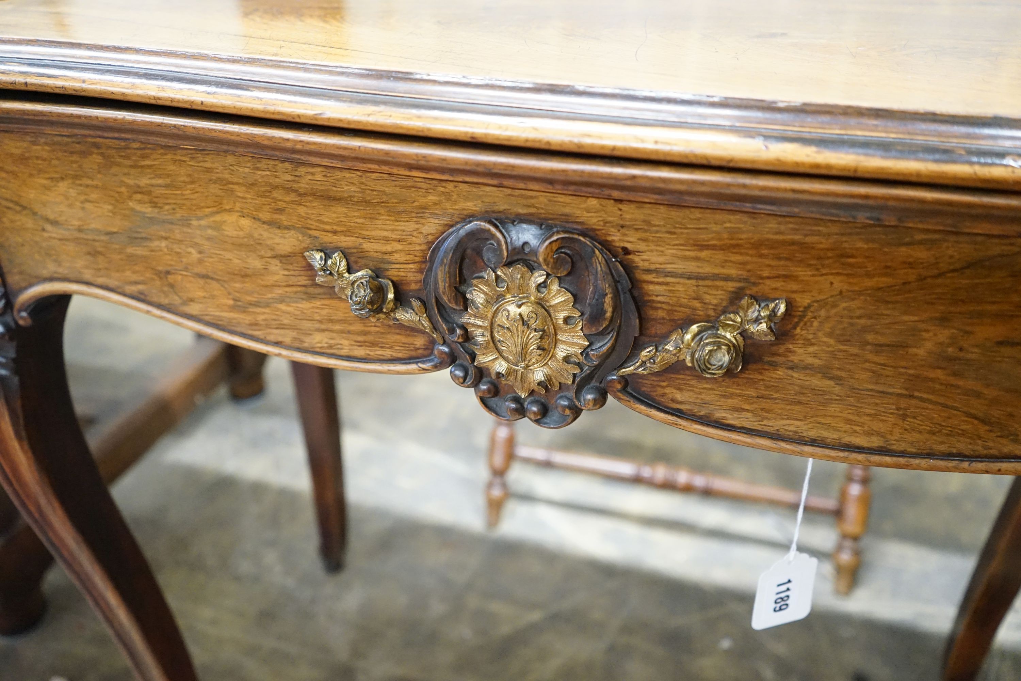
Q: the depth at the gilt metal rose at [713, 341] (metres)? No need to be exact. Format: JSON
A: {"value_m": 0.67}
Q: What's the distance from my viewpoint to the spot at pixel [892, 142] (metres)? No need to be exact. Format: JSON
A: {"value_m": 0.60}
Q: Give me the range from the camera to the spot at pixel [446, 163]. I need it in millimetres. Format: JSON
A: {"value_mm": 651}
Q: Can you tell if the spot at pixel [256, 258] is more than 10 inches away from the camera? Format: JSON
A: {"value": true}
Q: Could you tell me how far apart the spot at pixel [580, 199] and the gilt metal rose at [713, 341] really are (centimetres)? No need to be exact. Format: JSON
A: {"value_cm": 12}
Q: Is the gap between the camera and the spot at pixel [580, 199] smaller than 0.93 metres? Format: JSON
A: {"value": true}
